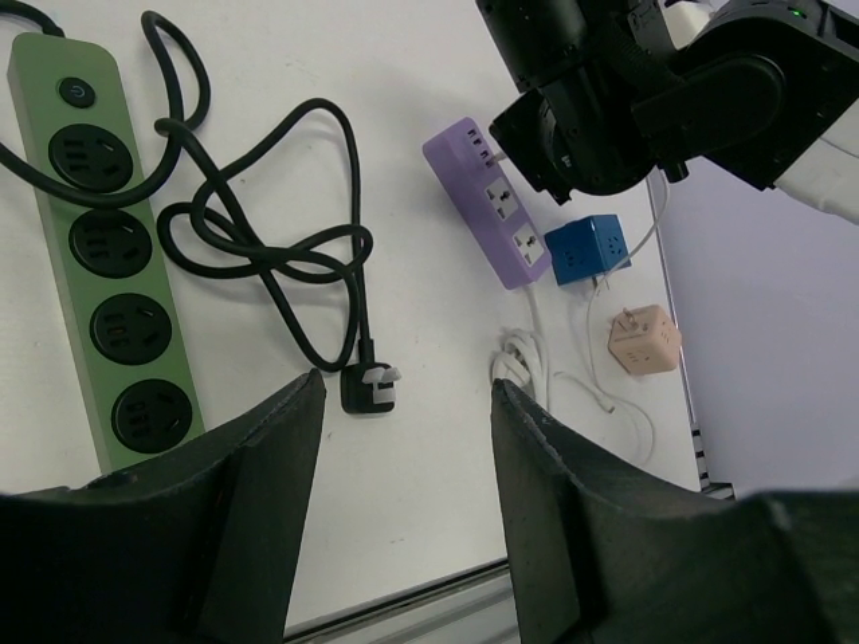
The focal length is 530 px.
If the green power strip seen at (x=67, y=86) tows the black plug behind it, which way is the pair heading in the image, left or right?

Left

If the purple power strip seen at (x=475, y=181) is the target, is a leftward correction in the camera view the wrong move?

Yes

If you cut the photo vertically between the black plug and the green power strip seen at (x=67, y=86), would the green power strip seen at (x=67, y=86) be on the right-hand piece?

No

Switching sharp focus from the green power strip seen at (x=67, y=86) to the purple power strip seen at (x=475, y=181), should the focus distance move nearer or farther?

Farther

Would an on-camera flash light the green power strip seen at (x=67, y=86) less strongly than the purple power strip seen at (x=475, y=181)?

No

